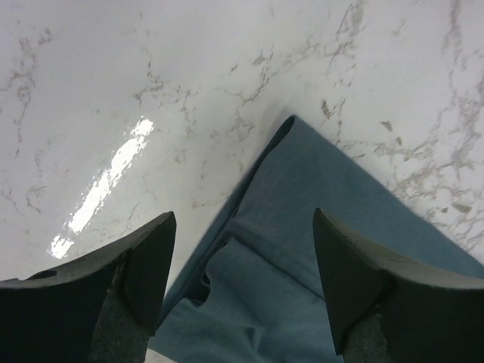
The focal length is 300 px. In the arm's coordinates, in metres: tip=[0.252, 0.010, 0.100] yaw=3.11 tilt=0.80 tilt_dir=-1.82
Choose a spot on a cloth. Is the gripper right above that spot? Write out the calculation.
Cloth: pixel (291, 204)
Spot straight below the gripper: (218, 193)
Offset right in the image: about 0.063 m
Offset up in the image: about -0.012 m
Image right, in the arm's axes = (cos(yaw), sin(yaw)) = (cos(3.11), sin(3.11)) = (-1.000, 0.032)
Image up, in the arm's axes = (-sin(yaw), cos(yaw)) = (-0.032, -1.000)
Move = offset right * image right + offset up * image up = 0.063 * (-1.000, 0.032) + (-0.012) * (-0.032, -1.000) = (-0.063, 0.014) m
New position = tip + move = (0.252, 0.010) + (-0.063, 0.014) = (0.189, 0.024) m
Length of the move = sqrt((-0.063)^2 + 0.014^2) = 0.065 m
Lined up (within 0.02 m)? 0.065 >= 0.02, so no
